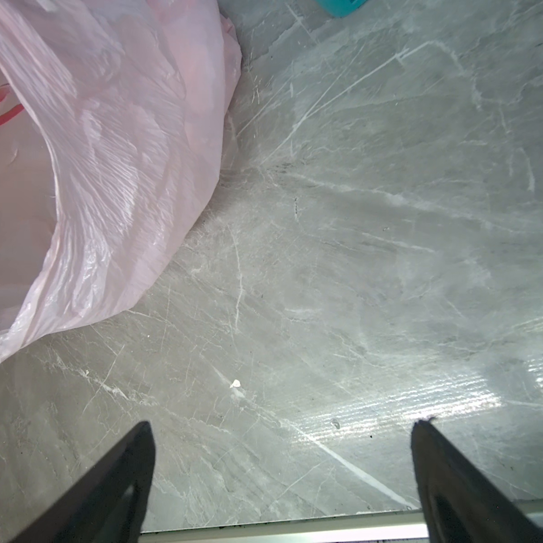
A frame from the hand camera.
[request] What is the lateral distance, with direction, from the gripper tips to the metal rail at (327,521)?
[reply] 1.6 in right.
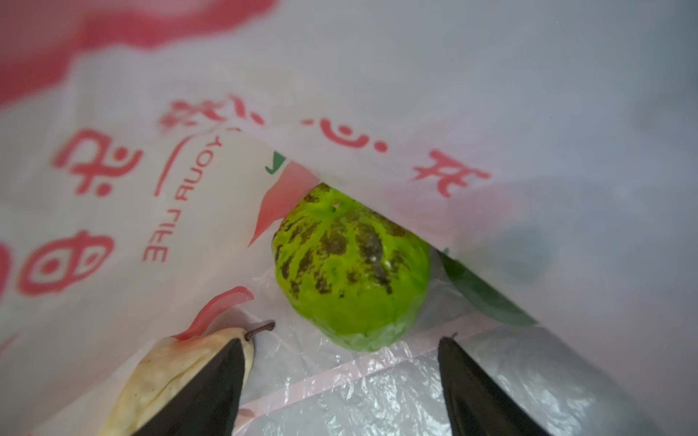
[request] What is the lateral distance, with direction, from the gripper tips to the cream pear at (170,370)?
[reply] 3.7 in left.
